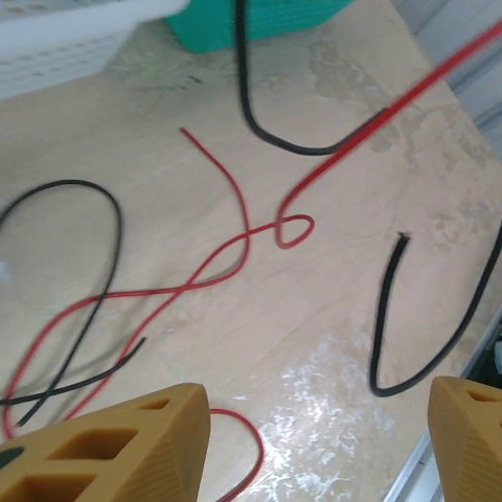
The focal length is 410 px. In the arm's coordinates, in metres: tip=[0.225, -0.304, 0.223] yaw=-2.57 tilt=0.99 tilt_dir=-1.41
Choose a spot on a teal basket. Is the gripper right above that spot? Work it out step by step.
Teal basket: pixel (203, 28)
Where the gripper would land: (143, 416)
Gap right in the picture ≈ -0.012 m (measured parallel to the ground, though from here the point appears right of the landing spot)
Gap up in the picture ≈ 0.286 m
Picture right, in the arm's axes = (cos(yaw), sin(yaw)) = (cos(-2.57), sin(-2.57)) = (-0.841, -0.541)
Picture up, in the arm's axes = (-sin(yaw), cos(yaw)) = (0.541, -0.841)
Move = gap right × picture right + gap up × picture up = -0.012 × (-0.841, -0.541) + 0.286 × (0.541, -0.841) = (0.165, -0.234) m
Goal = tip + move = (0.225, -0.304) + (0.165, -0.234) = (0.390, -0.538) m
Distance to move = √(0.165² + (-0.234)²) = 0.286 m
Lined up (within 0.02 m)? 0.286 ≥ 0.02, so no
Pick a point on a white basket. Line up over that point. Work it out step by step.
White basket: pixel (40, 44)
Where the gripper would land: (143, 416)
Gap right in the picture ≈ -0.093 m
Gap up in the picture ≈ 0.159 m
Picture right, in the arm's axes = (cos(yaw), sin(yaw)) = (cos(-2.57), sin(-2.57)) = (-0.841, -0.541)
Picture up, in the arm's axes = (-sin(yaw), cos(yaw)) = (0.541, -0.841)
Move = gap right × picture right + gap up × picture up = -0.093 × (-0.841, -0.541) + 0.159 × (0.541, -0.841) = (0.164, -0.083) m
Goal = tip + move = (0.225, -0.304) + (0.164, -0.083) = (0.389, -0.387) m
Distance to move = √(0.164² + (-0.083)²) = 0.184 m
Lined up already (within 0.02 m)? 0.184 ≥ 0.02, so no
